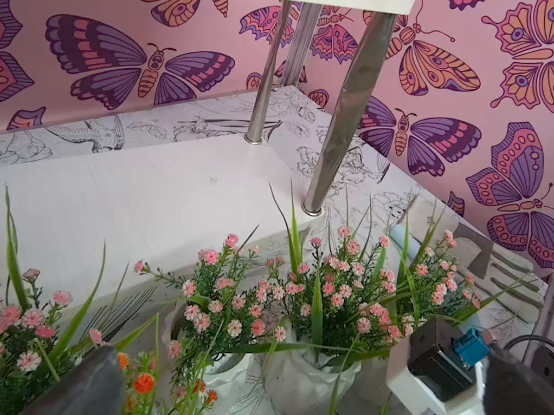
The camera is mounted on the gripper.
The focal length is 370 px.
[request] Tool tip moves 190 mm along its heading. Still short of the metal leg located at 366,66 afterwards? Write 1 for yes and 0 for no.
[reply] 1
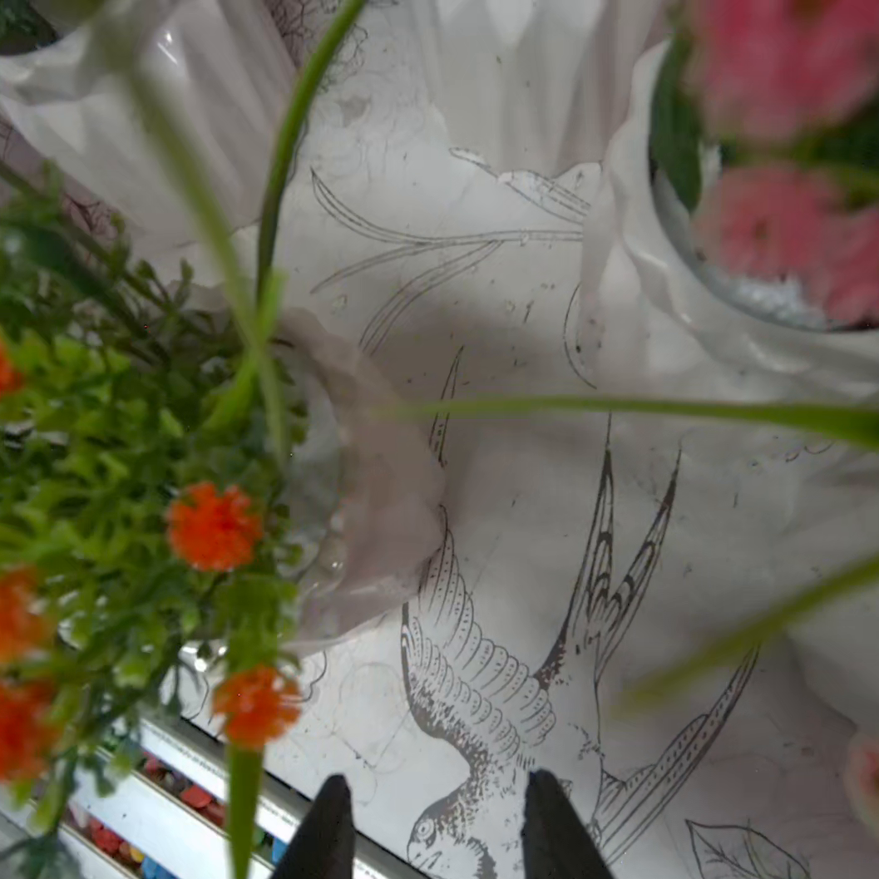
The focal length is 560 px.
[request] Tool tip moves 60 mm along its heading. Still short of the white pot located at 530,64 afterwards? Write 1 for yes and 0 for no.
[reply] 1
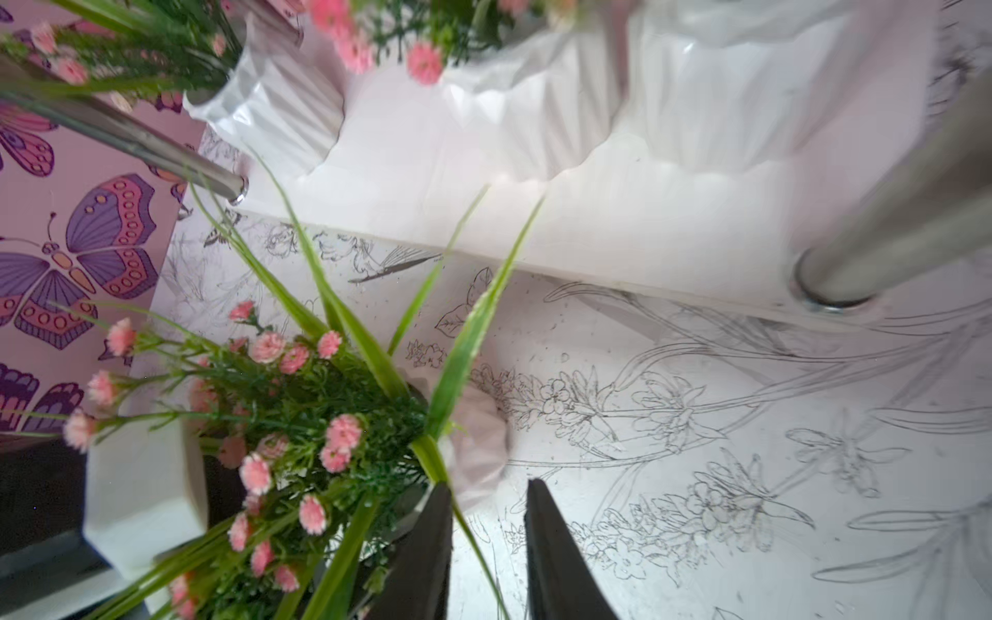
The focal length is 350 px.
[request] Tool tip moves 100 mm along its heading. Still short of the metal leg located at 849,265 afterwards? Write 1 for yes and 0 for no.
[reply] 0
